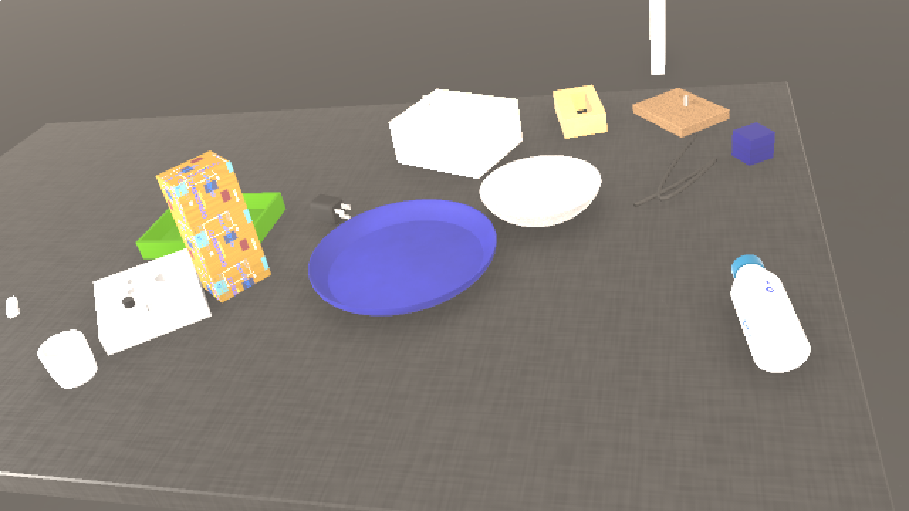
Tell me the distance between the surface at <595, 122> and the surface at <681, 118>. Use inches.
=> 4.6
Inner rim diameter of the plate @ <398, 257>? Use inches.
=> 8.6
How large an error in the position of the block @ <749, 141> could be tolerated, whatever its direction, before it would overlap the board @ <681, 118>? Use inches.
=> 3.2
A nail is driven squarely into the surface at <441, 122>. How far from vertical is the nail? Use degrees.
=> 1
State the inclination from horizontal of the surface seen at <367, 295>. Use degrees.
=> 0
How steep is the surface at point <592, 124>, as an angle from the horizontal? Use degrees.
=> 89
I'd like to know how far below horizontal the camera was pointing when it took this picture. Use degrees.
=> 34
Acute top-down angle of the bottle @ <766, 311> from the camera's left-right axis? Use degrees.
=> 86
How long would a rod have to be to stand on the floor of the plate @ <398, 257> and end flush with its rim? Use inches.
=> 0.8
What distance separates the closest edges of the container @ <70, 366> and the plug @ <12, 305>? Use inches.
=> 6.2
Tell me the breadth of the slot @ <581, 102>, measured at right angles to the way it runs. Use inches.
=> 0.9
